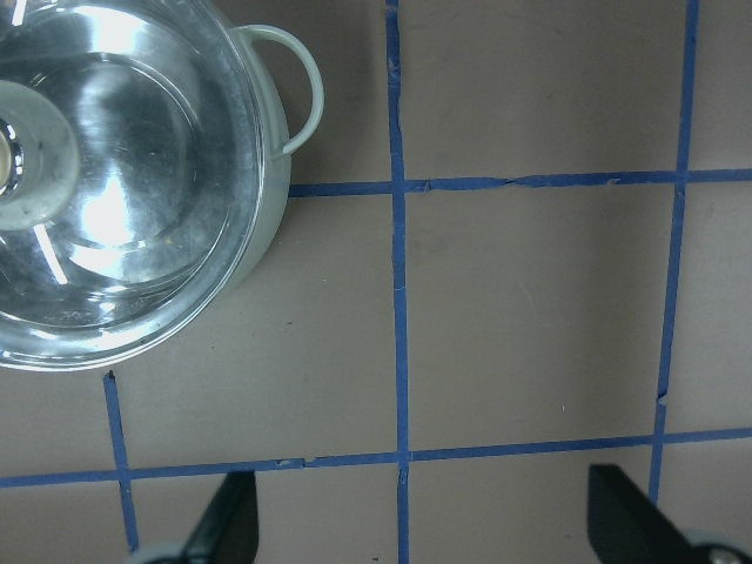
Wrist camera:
> Trading the positions of the pot handle seen at (254, 32) and the lid seen at (132, 134), which of them, the lid seen at (132, 134) or the pot handle seen at (254, 32), moves to the right?
the lid
> Hand placement for shoving the pot handle seen at (254, 32) away from the gripper: right or left side of it, from the camera's view?
right
> Suppose a robot drags the lid seen at (132, 134) a little to the left. Relative to the image, is that away from the centre or toward the centre?
away from the centre
